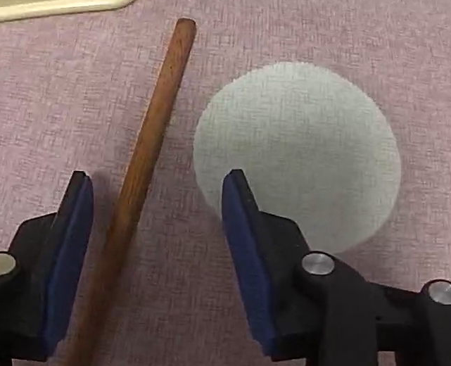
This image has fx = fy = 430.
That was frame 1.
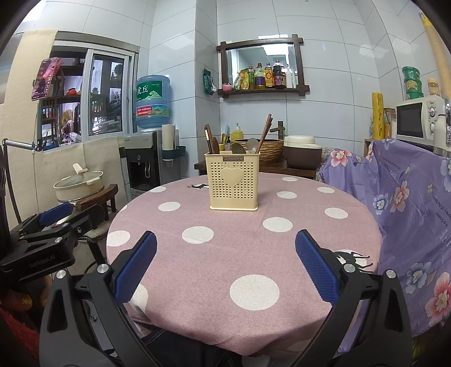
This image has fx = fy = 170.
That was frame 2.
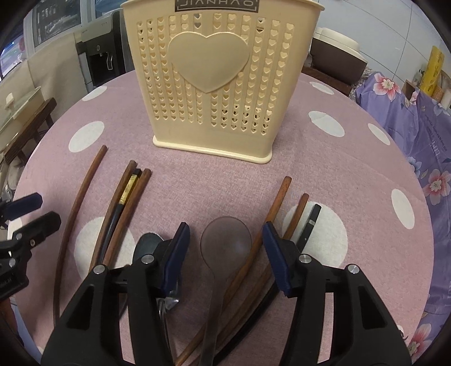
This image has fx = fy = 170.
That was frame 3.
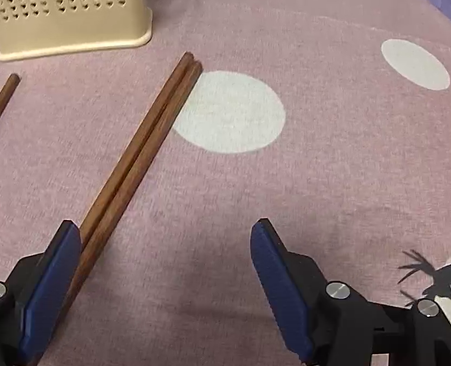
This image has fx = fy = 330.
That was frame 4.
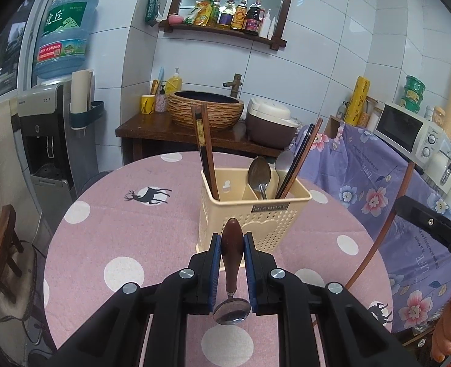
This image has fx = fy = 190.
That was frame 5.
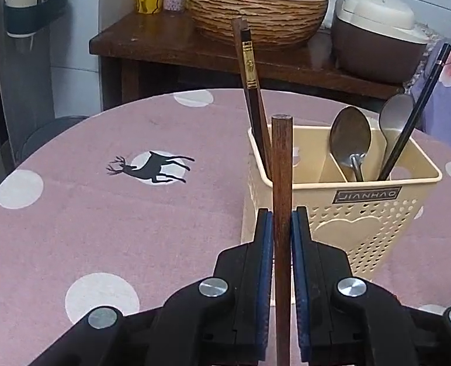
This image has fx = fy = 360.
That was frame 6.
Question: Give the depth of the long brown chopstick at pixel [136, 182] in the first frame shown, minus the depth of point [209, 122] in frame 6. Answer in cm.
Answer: -42.4

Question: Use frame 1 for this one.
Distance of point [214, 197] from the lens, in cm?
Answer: 13.5

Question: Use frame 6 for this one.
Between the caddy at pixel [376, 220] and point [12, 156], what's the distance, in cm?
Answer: 88.9

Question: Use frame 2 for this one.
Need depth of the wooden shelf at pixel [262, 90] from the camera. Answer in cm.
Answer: 121.3

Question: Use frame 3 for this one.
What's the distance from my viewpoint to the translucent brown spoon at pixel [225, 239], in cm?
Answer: 12.2

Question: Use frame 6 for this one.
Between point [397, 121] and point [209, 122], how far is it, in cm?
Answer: 33.2

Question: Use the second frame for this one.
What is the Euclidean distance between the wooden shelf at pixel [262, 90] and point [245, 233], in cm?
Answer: 121.5

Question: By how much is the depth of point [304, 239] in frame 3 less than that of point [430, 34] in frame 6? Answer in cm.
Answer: 73.7

